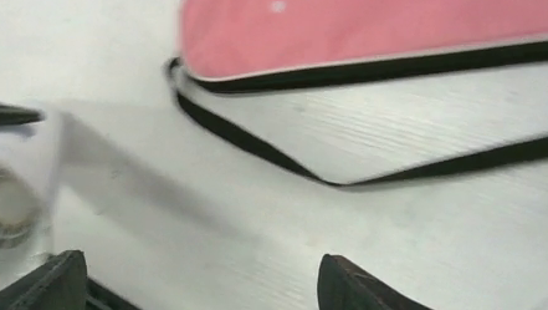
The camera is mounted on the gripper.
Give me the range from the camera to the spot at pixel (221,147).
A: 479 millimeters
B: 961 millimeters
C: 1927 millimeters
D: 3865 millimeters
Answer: A
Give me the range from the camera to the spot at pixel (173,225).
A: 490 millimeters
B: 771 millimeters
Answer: A
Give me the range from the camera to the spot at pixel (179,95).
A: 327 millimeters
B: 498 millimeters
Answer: B
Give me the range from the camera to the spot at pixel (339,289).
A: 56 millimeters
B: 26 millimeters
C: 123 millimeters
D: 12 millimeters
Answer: C
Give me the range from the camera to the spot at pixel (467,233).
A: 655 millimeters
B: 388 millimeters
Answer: B
